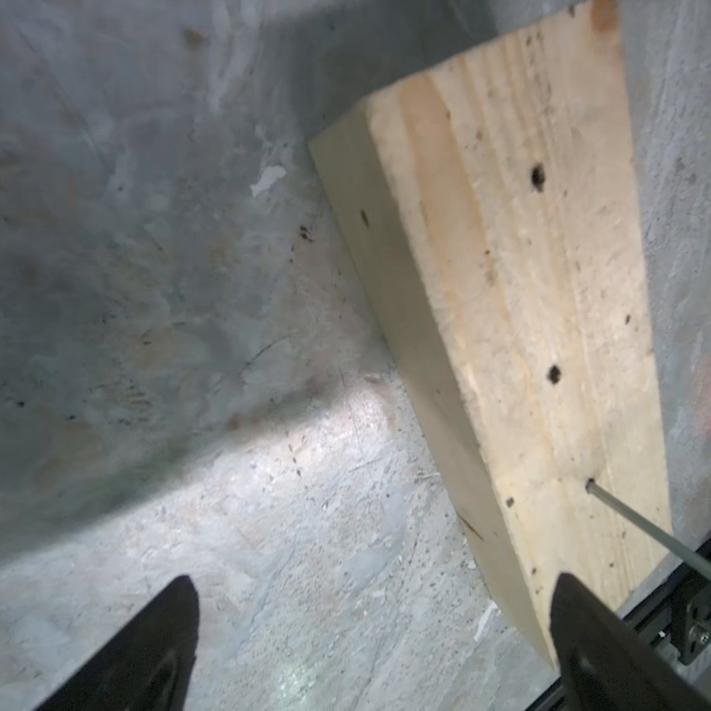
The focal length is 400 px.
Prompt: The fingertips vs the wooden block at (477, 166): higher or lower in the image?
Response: Lower.

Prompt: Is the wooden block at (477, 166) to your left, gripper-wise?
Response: No.

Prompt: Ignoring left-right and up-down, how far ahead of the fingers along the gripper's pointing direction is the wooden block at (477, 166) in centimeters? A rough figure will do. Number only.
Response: 4

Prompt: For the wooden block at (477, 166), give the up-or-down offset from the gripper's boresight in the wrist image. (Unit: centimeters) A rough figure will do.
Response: up: 8

